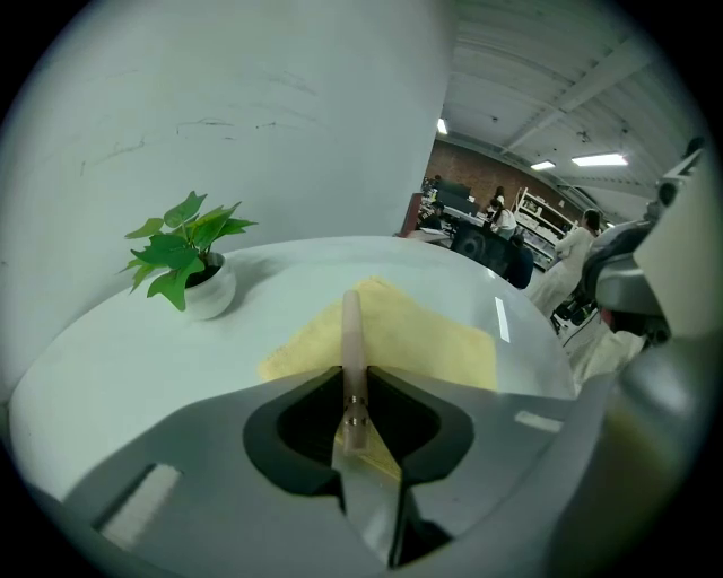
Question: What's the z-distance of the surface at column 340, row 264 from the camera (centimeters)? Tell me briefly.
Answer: It's roughly 23.1 centimeters from the lens.

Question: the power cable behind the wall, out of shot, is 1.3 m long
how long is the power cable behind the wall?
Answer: 1.3 m

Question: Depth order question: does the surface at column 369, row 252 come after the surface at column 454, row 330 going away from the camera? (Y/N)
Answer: Y

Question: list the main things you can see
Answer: A potted plant, a yellow cloth, a slim pale pink stick, a white table, black gripper fingers, and people in a room behind.

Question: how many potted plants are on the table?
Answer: Just one

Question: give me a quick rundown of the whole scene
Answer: A gripper with black fingertips is over a white round-edged table, with a slim pale pink stick at its fingers and a yellow cloth beyond. A small green plant in a white pot sits to the left by a white wall. On the right, the room opens up to people, shelves and a brick wall under ceiling lights.

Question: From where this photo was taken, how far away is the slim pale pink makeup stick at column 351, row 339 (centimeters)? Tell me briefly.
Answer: It's about 13.3 centimeters away.

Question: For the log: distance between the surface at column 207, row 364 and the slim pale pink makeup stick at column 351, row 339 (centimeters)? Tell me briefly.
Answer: I'd say 11.9 centimeters.

